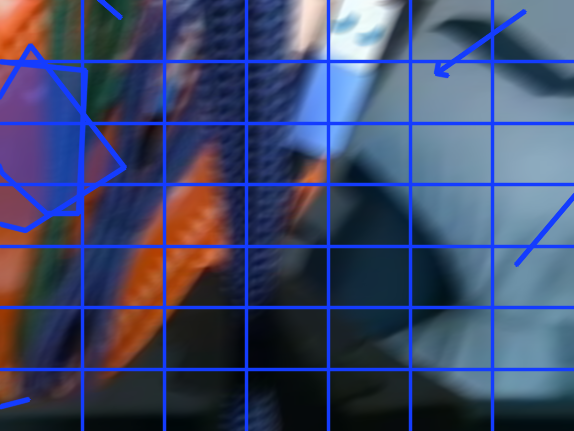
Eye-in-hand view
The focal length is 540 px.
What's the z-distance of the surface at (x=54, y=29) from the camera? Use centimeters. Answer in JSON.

{"answer_cm": 14.9}

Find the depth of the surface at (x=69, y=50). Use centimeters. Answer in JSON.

{"answer_cm": 15.3}

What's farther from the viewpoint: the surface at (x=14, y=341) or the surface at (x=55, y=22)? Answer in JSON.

{"answer": "surface at (x=14, y=341)"}

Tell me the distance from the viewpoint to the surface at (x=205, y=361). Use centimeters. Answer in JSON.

{"answer_cm": 6.7}

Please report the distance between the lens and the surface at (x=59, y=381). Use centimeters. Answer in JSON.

{"answer_cm": 17.6}

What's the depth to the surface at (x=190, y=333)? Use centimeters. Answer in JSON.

{"answer_cm": 7.4}

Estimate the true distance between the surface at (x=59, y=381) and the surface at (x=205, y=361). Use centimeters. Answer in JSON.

{"answer_cm": 13.5}

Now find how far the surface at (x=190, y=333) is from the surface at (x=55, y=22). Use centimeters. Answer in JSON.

{"answer_cm": 11.8}

